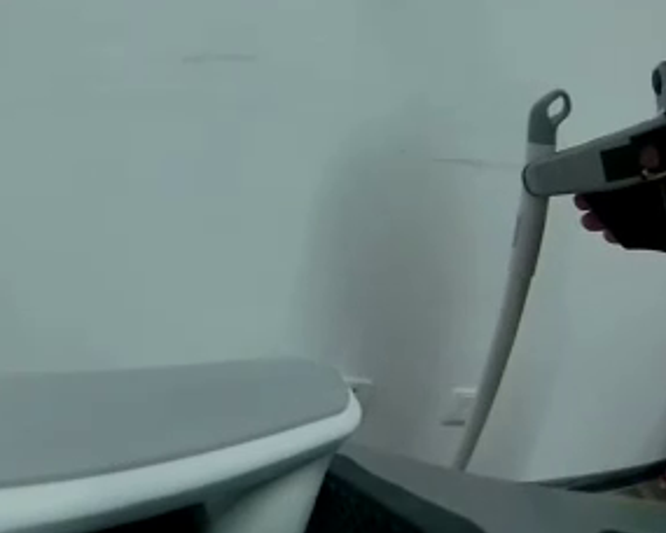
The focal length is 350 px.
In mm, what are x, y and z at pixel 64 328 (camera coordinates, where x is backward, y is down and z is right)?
(-650, 147, -607)

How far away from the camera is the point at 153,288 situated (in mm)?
651

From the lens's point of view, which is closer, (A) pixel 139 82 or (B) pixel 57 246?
(A) pixel 139 82

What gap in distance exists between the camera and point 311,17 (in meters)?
0.553

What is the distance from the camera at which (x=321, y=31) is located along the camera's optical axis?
1.845ft

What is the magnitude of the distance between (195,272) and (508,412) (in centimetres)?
79.2

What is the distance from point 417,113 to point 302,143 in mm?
213

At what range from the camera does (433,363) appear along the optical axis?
758 millimetres

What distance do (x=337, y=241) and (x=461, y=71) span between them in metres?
0.391

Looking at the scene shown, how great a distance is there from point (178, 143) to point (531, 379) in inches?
36.12

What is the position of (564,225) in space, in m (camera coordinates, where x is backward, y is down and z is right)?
(-0.709, -0.083, 0.485)

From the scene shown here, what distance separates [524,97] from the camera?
2.074 feet

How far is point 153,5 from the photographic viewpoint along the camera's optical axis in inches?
19.88

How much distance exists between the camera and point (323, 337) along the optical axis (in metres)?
0.716

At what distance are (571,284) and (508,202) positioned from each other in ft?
0.821

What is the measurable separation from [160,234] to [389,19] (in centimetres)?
58.5

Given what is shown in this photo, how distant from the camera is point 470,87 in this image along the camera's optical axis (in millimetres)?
617

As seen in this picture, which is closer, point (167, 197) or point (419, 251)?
point (167, 197)

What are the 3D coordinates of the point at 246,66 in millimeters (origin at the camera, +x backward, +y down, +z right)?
(-563, -356, -139)

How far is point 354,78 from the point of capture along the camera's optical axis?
1.942 feet
